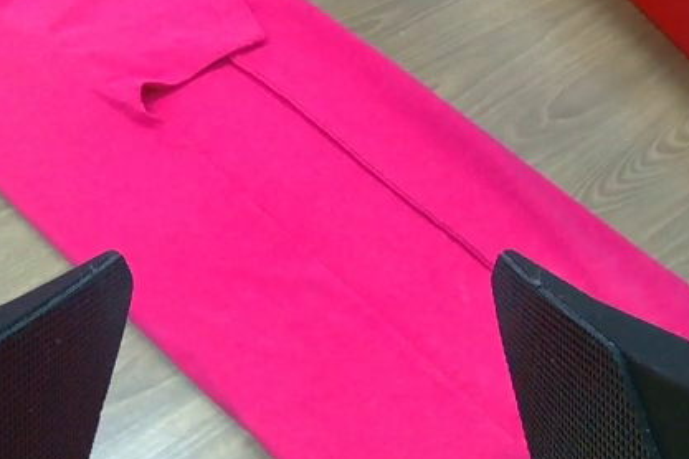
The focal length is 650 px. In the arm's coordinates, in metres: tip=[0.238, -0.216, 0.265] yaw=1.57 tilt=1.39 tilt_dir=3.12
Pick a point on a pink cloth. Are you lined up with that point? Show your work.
Pink cloth: at (309, 218)
Spot straight below the gripper: (273, 432)
Gap right in the picture ≈ 0.018 m
Gap up in the picture ≈ 0.133 m
Picture right, in the arm's axes = (cos(yaw), sin(yaw)) = (cos(1.57), sin(1.57)) = (0.001, 1.000)
Picture up, in the arm's axes = (-sin(yaw), cos(yaw)) = (-1.000, 0.001)
Move = gap right × picture right + gap up × picture up = 0.018 × (0.001, 1.000) + 0.133 × (-1.000, 0.001) = (-0.133, 0.018) m
Target = tip + move = (0.238, -0.216) + (-0.133, 0.018) = (0.105, -0.198) m
Distance to move = √((-0.133)² + 0.018²) = 0.134 m
Lined up (within 0.02 m)? 0.134 ≥ 0.02, so no
